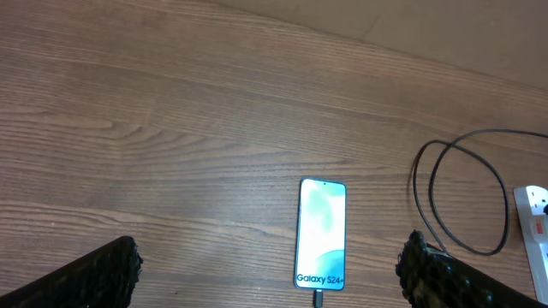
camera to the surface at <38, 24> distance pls Around 412 millimeters.
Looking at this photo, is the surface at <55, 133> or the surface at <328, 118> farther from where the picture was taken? The surface at <328, 118>.
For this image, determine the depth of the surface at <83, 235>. Around 349 millimeters.
